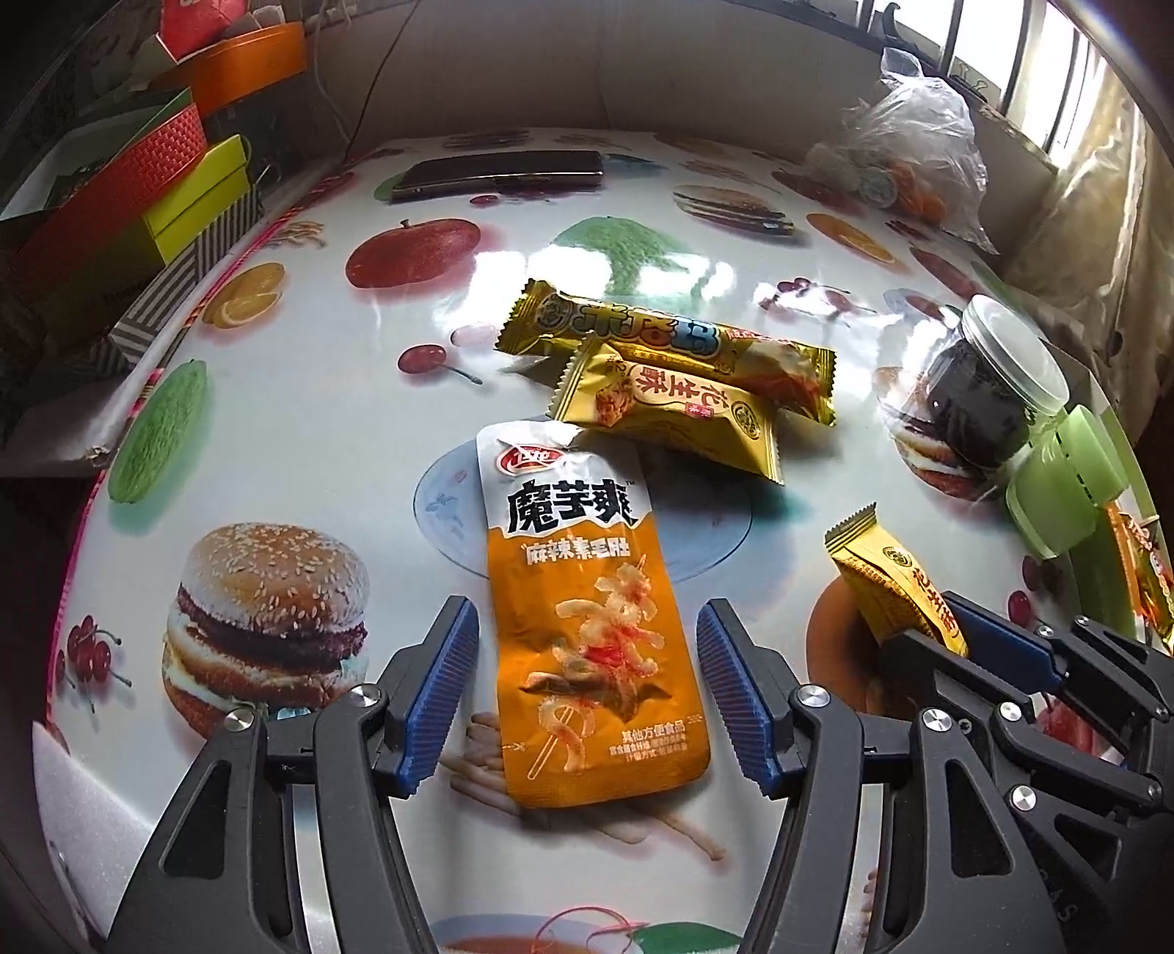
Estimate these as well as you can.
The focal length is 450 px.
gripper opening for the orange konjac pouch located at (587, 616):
5.0 cm
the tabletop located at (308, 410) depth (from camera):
16.0 cm
